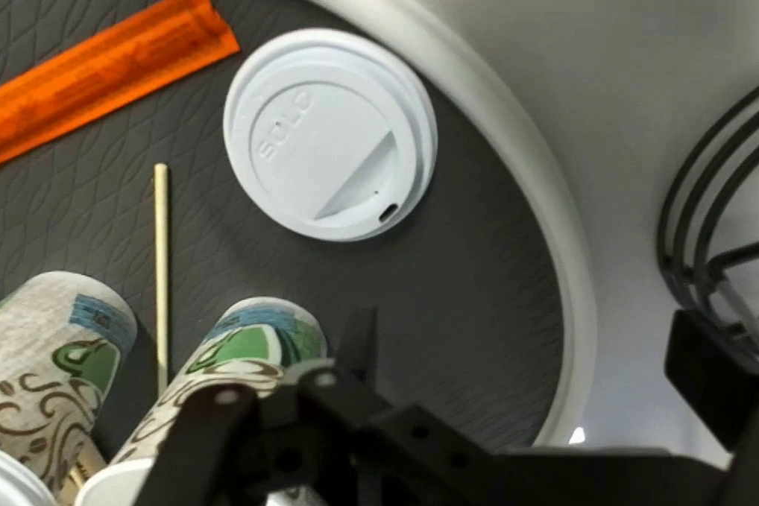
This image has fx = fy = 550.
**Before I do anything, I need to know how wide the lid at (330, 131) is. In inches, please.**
3.6 inches

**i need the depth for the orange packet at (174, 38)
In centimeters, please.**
22.0 centimeters

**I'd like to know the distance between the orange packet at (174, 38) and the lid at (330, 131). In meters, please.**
0.073 meters

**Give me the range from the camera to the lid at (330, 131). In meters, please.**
0.220 meters

